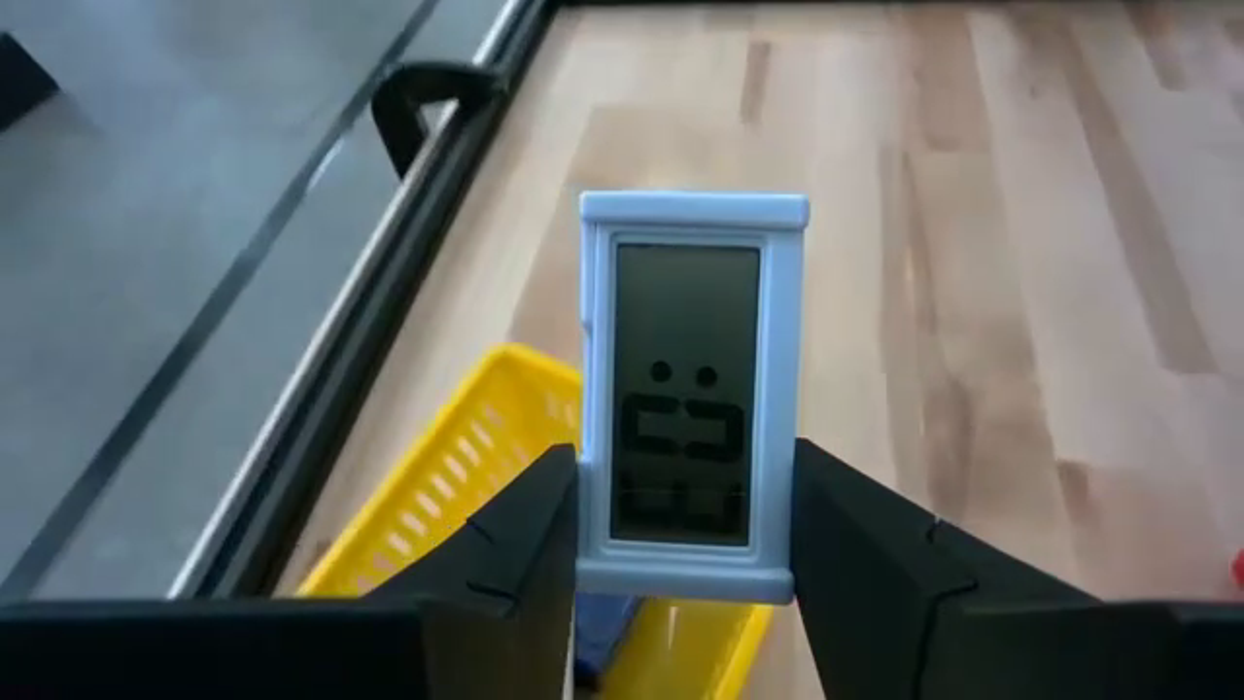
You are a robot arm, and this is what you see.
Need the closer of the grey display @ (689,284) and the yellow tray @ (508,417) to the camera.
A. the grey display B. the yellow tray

A.

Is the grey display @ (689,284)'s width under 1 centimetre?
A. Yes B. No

B.

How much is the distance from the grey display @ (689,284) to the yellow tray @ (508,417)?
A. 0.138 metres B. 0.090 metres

A.

